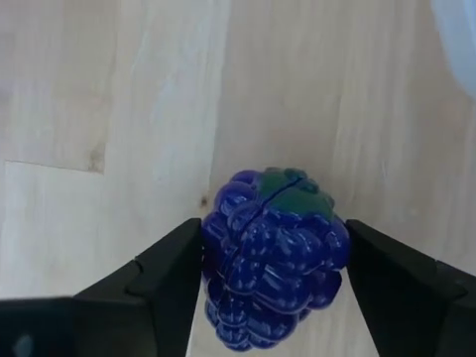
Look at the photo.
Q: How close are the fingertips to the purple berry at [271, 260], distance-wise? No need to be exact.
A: About 2 centimeters from the purple berry at [271, 260].
